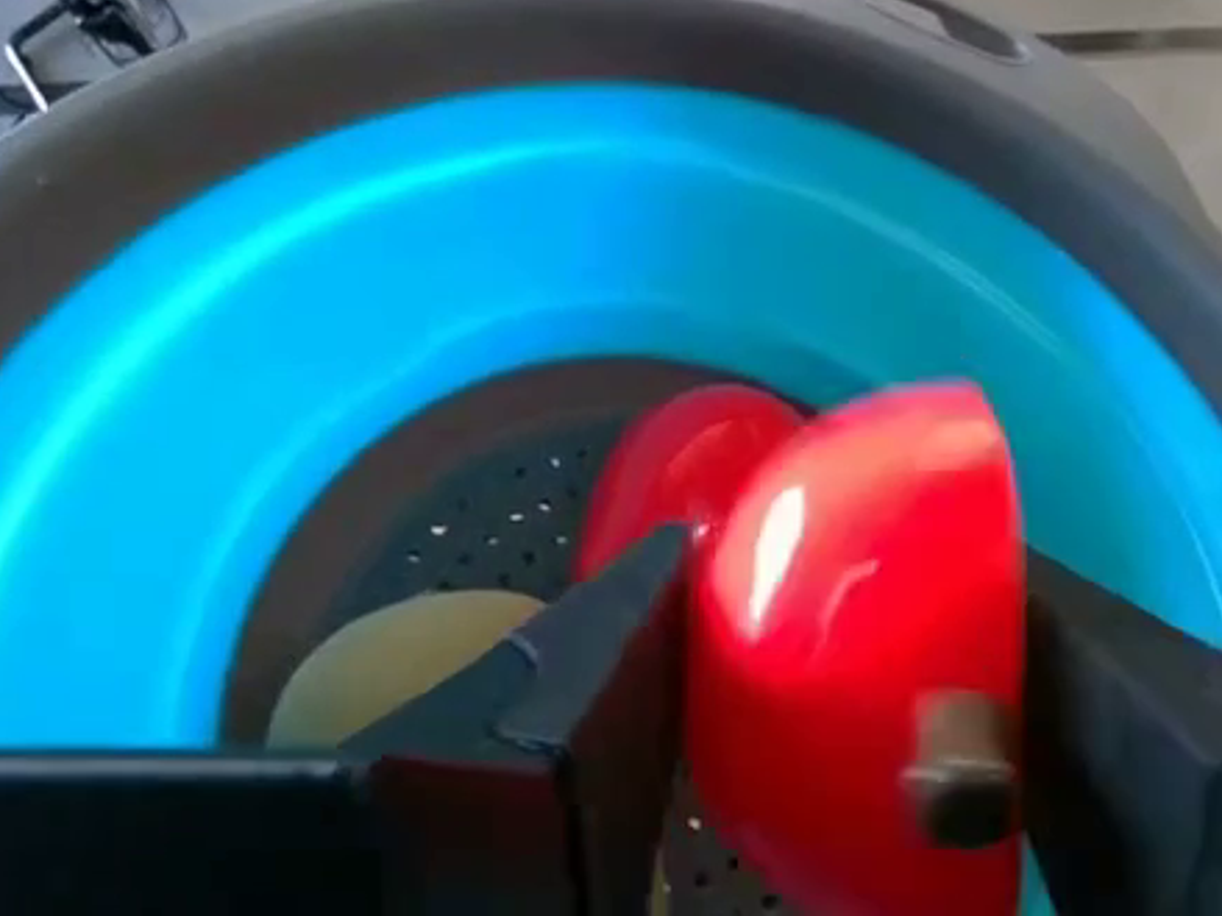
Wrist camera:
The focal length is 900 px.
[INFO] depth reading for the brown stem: 7cm
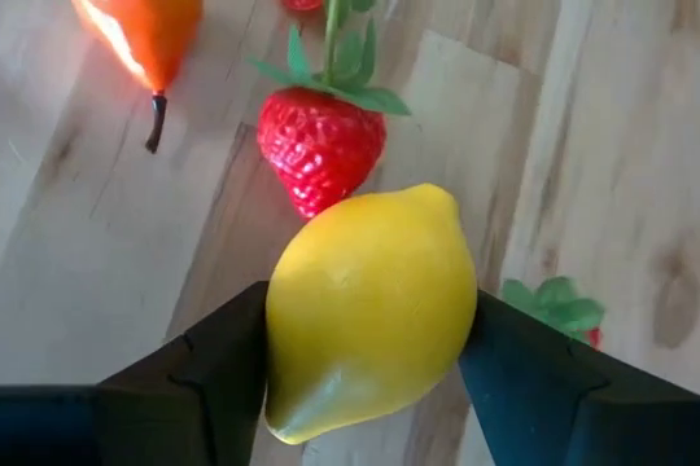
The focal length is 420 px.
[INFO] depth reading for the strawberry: 9cm
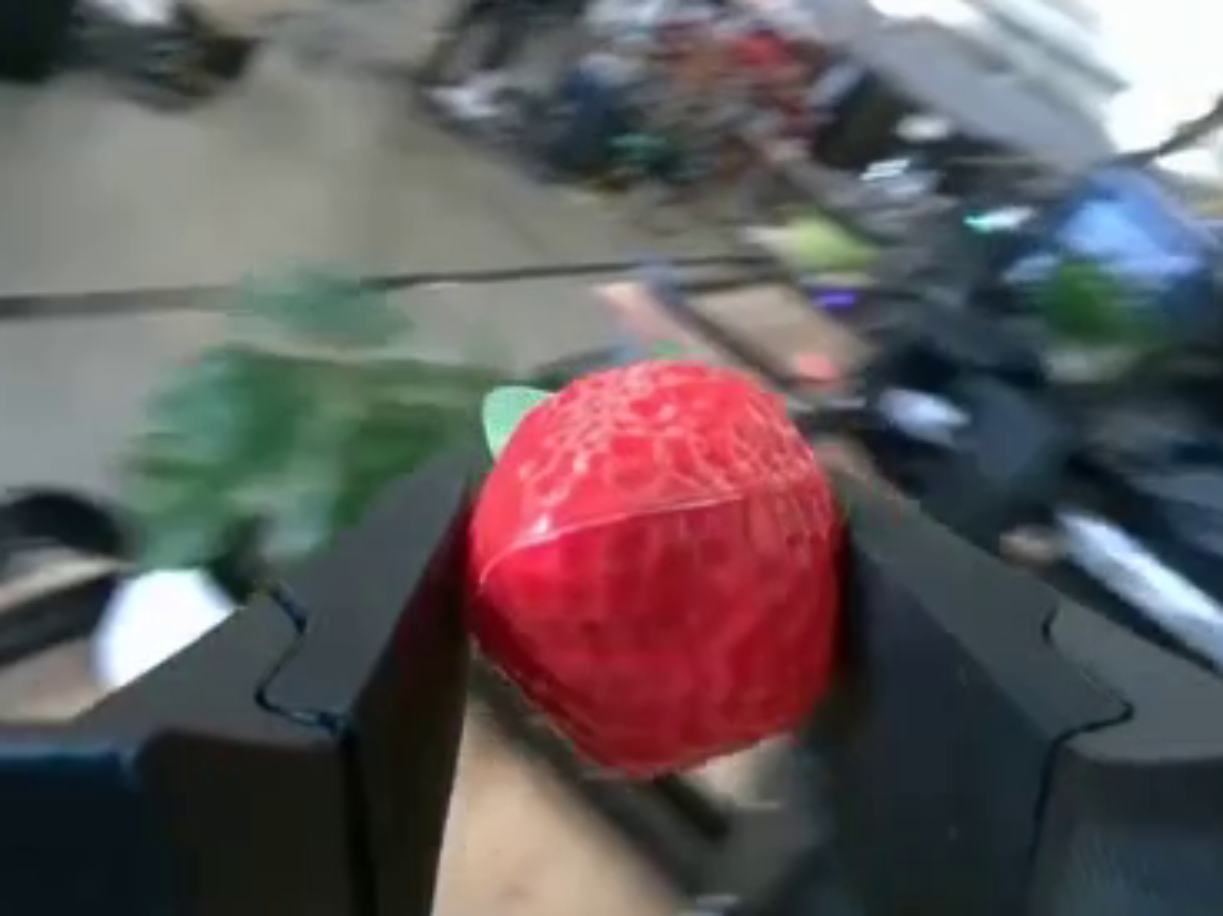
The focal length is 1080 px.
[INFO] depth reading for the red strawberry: 8cm
